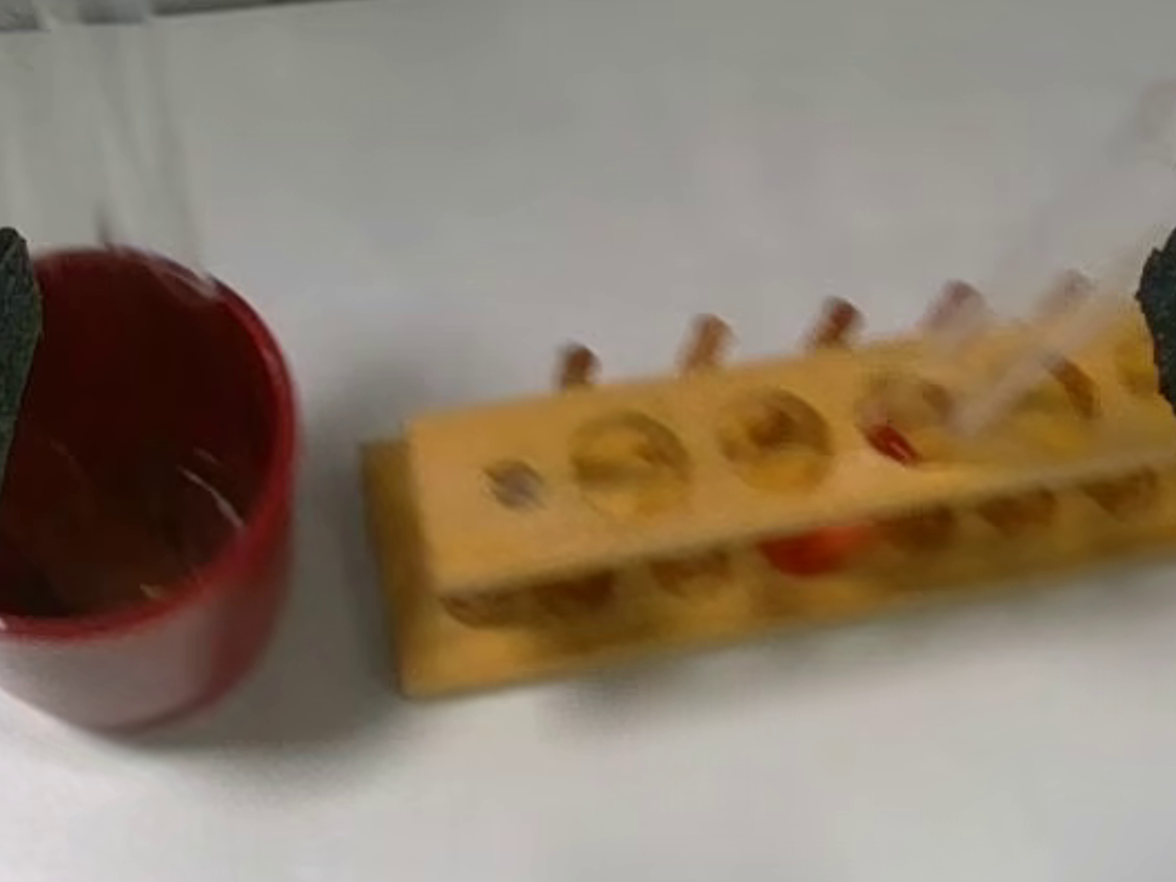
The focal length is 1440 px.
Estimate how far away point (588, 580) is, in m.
0.342
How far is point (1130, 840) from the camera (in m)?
0.336
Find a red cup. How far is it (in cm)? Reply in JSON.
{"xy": [154, 634], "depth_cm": 26.3}
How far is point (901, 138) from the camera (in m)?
0.435
